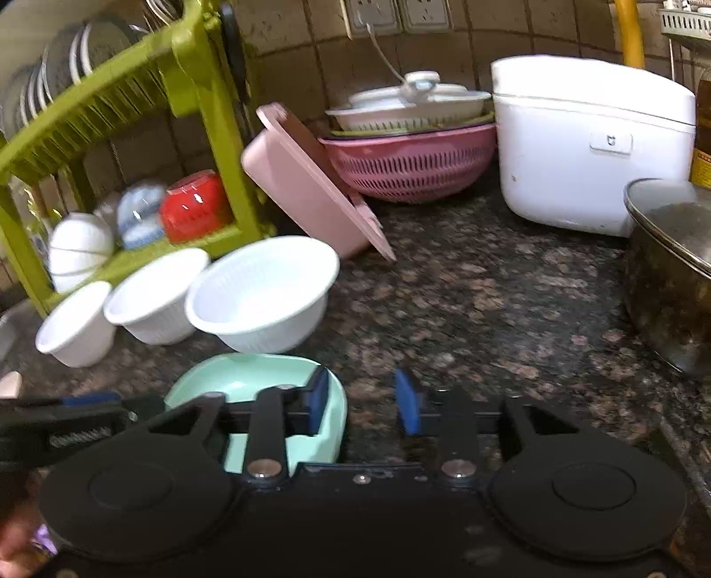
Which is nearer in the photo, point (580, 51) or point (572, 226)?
point (572, 226)

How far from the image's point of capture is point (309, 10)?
440 millimetres

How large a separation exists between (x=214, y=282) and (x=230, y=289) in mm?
17

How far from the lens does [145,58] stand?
0.741ft

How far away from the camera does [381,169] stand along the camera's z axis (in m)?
0.40

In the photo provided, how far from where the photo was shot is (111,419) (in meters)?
0.12

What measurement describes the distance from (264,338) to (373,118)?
0.974 ft

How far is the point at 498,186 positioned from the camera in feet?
1.63

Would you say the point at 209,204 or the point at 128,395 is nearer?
the point at 128,395

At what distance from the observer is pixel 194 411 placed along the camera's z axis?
76 mm

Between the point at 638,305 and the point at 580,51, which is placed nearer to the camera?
the point at 638,305

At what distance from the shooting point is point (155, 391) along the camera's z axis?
0.831ft

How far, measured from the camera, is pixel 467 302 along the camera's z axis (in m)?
0.28

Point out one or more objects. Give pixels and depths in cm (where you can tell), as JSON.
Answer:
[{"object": "pink tray", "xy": [311, 182]}, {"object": "mint dish", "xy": [249, 378], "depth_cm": 23.5}, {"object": "steel pot", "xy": [671, 267]}, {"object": "white cooker", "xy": [587, 138], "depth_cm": 24.4}]

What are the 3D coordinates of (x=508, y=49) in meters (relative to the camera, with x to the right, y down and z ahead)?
(0.307, -0.515, 0.515)

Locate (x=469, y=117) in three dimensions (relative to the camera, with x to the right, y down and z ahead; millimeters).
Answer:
(138, -229, 377)

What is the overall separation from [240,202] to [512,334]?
0.971ft

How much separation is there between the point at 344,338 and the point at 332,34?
554 mm
